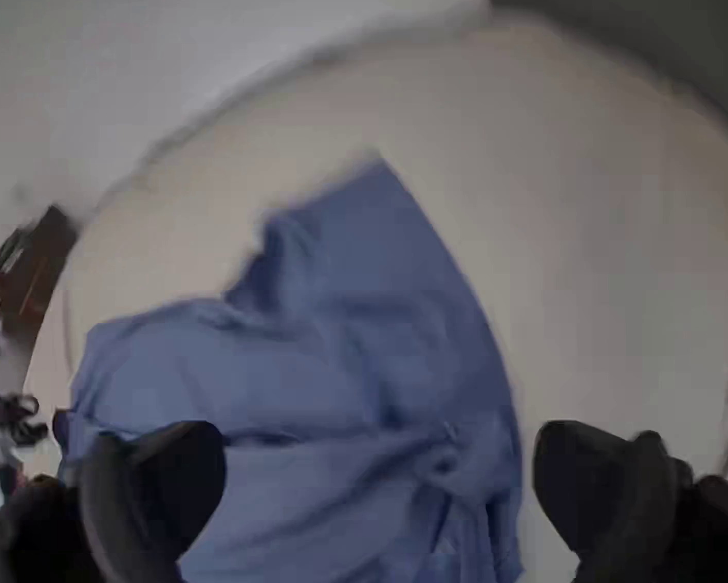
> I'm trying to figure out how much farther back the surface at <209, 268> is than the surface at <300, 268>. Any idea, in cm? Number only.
5.5
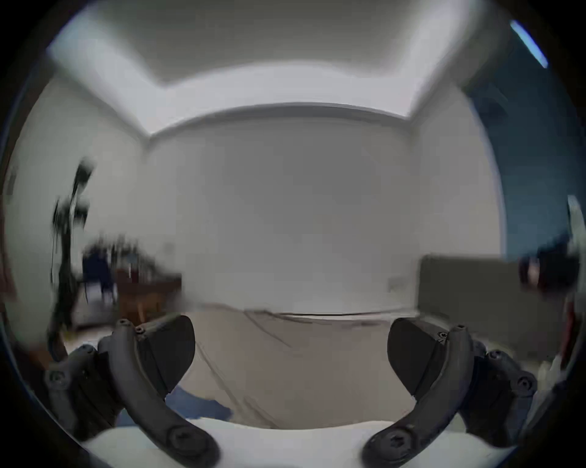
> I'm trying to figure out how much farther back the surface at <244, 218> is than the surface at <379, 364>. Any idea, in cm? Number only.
87.1
